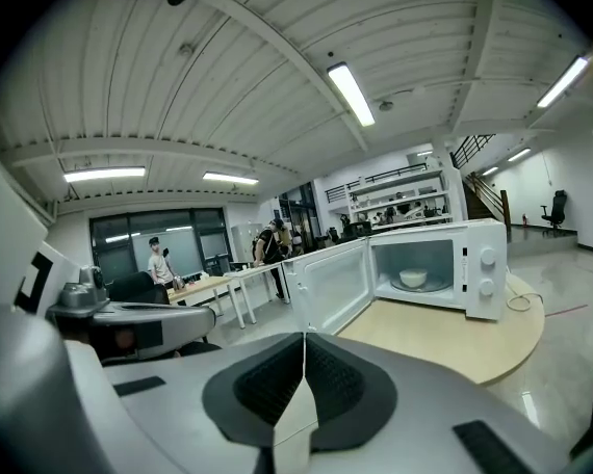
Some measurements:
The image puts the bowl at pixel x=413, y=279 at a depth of 0.46 meters.
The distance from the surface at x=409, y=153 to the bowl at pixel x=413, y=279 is 5.23 meters.
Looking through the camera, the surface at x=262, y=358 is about 0.06 meters away.
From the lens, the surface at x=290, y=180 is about 4.42 meters away.
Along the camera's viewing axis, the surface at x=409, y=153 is 3.84 meters out.
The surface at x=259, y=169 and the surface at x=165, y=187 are 2.23 meters apart.
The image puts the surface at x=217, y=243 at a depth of 4.45 meters.
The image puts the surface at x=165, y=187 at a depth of 3.04 meters.
